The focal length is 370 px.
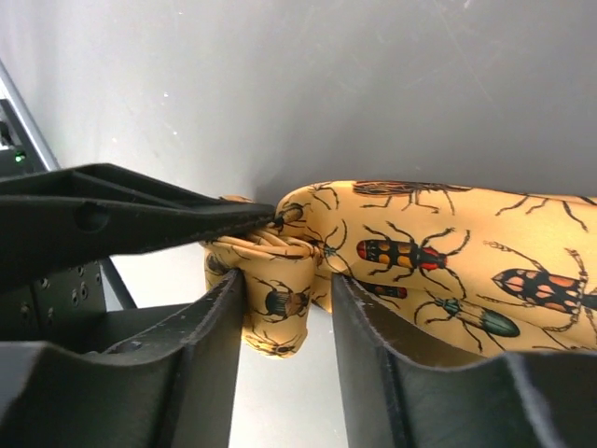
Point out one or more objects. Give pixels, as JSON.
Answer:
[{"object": "coiled golden tie", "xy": [448, 246]}]

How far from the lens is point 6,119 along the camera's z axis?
1.449 ft

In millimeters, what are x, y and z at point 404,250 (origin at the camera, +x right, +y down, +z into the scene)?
(32, 7, 109)

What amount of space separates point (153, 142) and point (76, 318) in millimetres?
120

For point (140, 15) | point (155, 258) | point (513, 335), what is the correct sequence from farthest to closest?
point (155, 258) → point (140, 15) → point (513, 335)

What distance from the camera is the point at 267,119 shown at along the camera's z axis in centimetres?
15.1

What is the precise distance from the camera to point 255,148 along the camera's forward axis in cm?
16.2

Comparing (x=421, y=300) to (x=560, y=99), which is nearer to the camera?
(x=560, y=99)

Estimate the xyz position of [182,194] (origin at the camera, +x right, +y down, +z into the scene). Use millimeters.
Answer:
(-48, -13, 151)

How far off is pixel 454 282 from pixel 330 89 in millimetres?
75

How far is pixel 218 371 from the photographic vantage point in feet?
0.28

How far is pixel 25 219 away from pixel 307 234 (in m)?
0.09

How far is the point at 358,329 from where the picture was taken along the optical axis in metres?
0.09

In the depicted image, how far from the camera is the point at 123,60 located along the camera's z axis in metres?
0.22

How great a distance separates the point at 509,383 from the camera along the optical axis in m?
0.03

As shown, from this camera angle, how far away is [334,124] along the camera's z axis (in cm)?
12.9

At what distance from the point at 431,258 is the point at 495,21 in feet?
0.20
